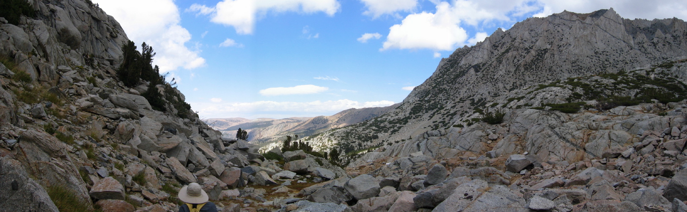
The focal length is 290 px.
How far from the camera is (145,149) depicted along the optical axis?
35.5 ft

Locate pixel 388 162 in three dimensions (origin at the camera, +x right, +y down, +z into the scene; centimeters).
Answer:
(423, 527, 2720)

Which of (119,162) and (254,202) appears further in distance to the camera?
(254,202)

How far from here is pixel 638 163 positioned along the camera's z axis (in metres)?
11.0

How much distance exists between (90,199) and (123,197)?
65 cm

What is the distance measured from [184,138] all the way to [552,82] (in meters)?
47.3

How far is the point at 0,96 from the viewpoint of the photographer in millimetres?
7160

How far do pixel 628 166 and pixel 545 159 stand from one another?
15.6 feet

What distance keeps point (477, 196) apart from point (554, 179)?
16.8 ft

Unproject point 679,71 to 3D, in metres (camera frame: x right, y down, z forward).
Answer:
(49.12, -4.98, 42.38)

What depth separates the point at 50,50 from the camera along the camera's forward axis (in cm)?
1298

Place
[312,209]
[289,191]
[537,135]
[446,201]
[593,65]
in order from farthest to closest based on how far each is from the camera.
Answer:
1. [593,65]
2. [537,135]
3. [289,191]
4. [312,209]
5. [446,201]

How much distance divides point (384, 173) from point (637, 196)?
1435cm

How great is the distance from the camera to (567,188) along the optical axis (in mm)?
9320

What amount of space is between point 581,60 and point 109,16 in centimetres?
10113

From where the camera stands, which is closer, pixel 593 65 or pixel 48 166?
pixel 48 166

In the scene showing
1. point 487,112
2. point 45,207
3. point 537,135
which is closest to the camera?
point 45,207

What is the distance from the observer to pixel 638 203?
19.9 ft

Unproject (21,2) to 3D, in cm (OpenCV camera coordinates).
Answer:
(-1505, -482, 1355)

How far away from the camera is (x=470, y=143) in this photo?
22312 mm

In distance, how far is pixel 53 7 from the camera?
54.9ft

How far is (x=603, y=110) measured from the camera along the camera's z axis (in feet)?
68.8
